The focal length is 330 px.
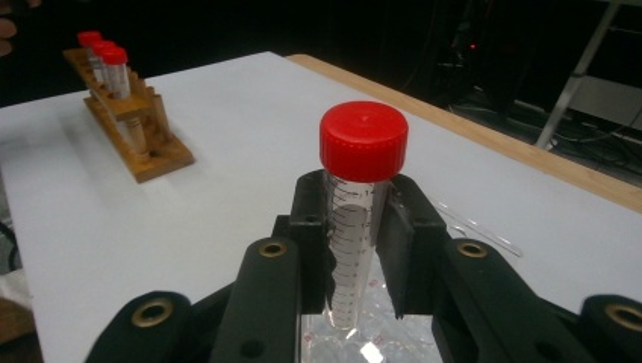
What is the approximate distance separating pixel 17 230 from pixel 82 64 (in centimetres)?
22.9

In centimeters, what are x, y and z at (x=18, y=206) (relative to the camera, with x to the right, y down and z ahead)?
(-30.4, 2.6, 33.0)

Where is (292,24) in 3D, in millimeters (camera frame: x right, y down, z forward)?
(-127, -725, 1521)

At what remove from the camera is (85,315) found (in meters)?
0.24

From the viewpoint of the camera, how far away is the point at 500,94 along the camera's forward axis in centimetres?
170.4

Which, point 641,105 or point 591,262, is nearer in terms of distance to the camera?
point 591,262

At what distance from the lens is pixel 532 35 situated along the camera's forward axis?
1.44m

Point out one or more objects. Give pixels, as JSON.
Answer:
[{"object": "red-capped tube", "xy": [359, 220]}]

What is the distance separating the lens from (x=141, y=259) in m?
0.28

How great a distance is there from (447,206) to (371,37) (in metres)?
1.46

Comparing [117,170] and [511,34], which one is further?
[511,34]

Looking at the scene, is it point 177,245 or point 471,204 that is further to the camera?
point 471,204

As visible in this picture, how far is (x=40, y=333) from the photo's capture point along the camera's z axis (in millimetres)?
232

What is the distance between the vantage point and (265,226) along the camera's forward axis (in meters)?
0.32

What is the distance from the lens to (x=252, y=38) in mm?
1392

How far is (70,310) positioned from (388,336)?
0.24 m

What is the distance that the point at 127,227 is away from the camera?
1.029 feet

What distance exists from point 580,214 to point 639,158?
1784 mm
